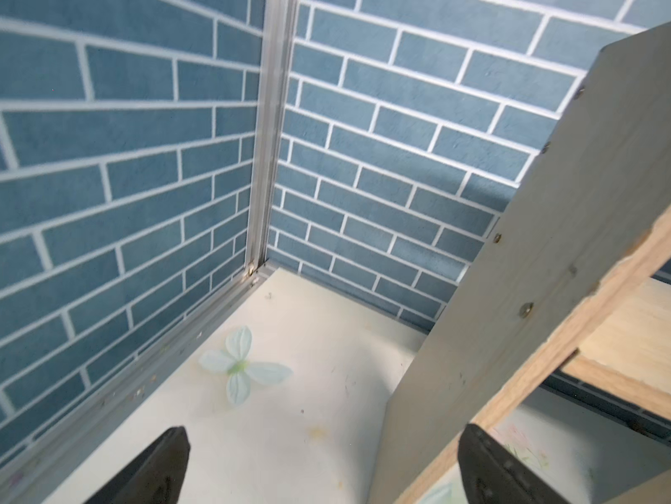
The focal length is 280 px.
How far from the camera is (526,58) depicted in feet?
1.161

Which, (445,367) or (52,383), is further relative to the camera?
(52,383)

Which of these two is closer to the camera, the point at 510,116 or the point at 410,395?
the point at 410,395

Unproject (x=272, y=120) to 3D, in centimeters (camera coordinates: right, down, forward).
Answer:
(-10.3, -19.6, 45.7)

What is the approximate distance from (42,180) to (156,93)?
12.8 cm

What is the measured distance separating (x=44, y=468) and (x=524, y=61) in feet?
2.163

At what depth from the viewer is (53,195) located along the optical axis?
8.77 inches

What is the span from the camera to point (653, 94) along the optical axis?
127mm

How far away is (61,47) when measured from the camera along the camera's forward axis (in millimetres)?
199

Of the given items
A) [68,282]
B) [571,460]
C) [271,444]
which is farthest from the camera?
[571,460]

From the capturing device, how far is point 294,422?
1.065ft

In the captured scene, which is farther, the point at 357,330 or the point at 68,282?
the point at 357,330

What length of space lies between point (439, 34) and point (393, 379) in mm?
435

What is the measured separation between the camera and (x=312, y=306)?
0.494 metres

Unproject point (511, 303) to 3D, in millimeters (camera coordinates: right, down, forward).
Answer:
(101, 28, 166)

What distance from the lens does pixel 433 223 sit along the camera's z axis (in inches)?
18.34

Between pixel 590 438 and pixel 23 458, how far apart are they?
2.316 ft

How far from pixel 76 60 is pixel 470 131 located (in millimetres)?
426

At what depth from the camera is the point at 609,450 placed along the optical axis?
0.402 metres

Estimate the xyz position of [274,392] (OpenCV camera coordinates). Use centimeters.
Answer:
(-7.8, 16.8, 34.8)

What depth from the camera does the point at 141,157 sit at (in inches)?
11.38

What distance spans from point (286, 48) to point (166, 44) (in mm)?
200

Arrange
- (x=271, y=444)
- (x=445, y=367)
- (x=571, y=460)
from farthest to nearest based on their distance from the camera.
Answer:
(x=571, y=460)
(x=271, y=444)
(x=445, y=367)
